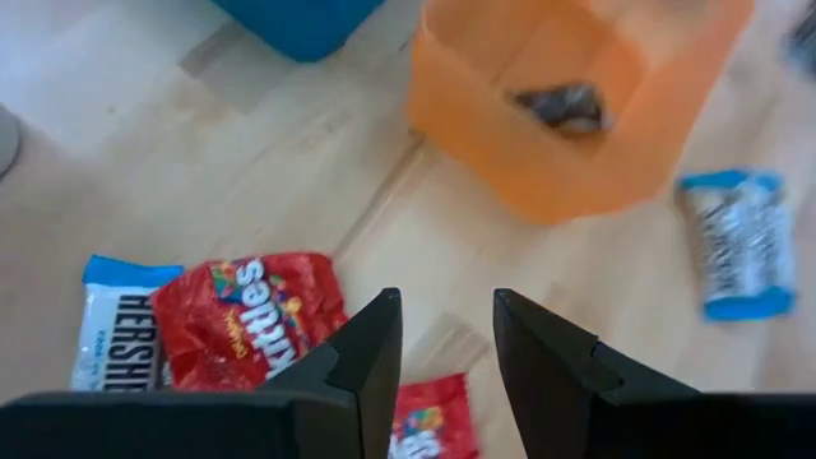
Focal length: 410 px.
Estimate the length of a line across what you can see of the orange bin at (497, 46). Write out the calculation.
True span: about 14.0 cm
Edge pixels: (408, 112), (698, 112)
Apparent span = 698 - 408 = 290 px
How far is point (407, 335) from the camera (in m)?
0.194
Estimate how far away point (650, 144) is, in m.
0.211
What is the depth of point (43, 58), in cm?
18.5
